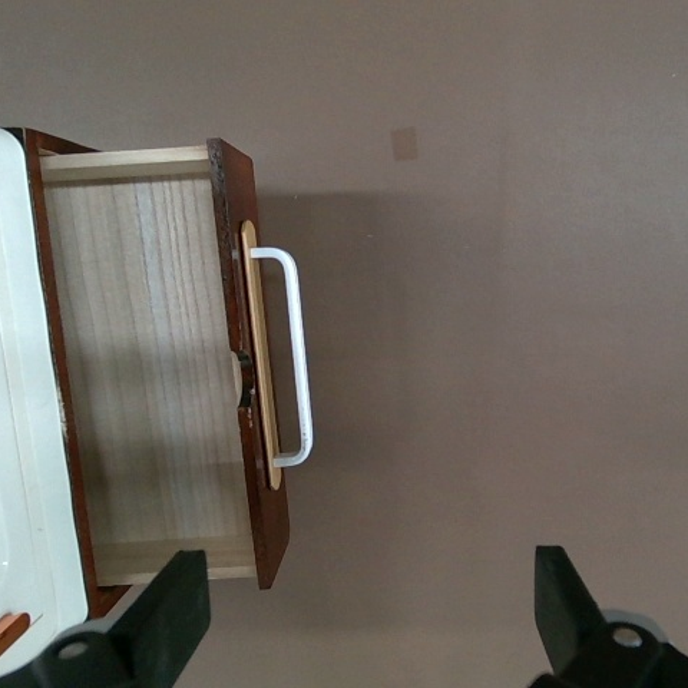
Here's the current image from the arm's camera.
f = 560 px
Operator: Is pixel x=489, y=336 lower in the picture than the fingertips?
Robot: no
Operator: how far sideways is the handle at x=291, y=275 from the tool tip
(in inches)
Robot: left 2.8
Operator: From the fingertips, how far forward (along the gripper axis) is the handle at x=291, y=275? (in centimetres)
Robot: 25.8
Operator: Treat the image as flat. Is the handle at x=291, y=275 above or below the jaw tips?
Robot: above
